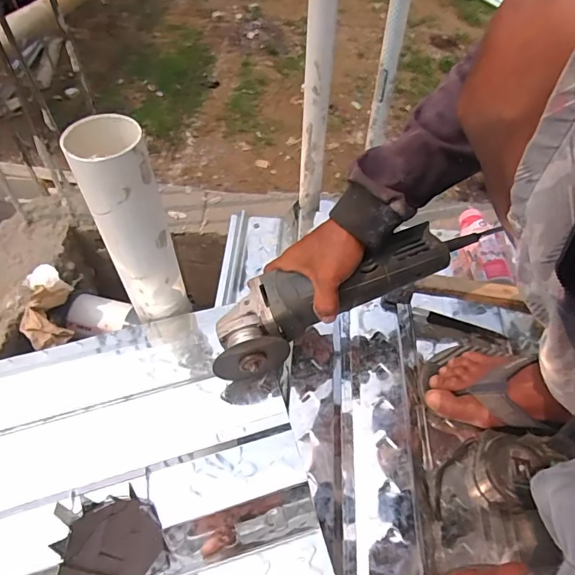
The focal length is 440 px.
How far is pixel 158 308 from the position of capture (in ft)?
1.937

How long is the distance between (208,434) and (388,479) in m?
0.193

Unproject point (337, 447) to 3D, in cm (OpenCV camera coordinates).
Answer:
(5.5, 17.5, 47.8)

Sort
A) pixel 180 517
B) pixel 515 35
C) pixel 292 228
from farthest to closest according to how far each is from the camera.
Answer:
pixel 292 228
pixel 180 517
pixel 515 35

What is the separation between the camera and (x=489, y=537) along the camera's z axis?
0.472 metres

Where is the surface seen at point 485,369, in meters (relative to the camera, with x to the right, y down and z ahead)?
(0.243, 0.101, 0.537)

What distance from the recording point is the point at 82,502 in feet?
1.357

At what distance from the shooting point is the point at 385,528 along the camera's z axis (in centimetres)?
43.2

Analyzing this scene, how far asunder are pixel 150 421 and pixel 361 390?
24.2 centimetres

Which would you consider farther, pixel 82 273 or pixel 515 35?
pixel 82 273

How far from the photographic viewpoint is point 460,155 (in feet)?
1.331

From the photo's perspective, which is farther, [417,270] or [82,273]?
[82,273]

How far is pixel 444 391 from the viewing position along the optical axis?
534mm

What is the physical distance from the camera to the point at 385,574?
41.0cm

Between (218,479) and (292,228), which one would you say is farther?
(292,228)

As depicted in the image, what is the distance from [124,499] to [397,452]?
0.280 metres

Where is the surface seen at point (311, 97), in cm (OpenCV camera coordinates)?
(3.1, -23.9, 55.0)

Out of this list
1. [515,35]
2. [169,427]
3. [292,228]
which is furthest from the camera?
[292,228]

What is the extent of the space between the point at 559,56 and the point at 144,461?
1.501 feet

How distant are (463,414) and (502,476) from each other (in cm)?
7.6

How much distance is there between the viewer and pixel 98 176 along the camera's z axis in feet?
1.357

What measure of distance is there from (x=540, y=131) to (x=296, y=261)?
0.264m

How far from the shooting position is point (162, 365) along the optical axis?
55.8cm
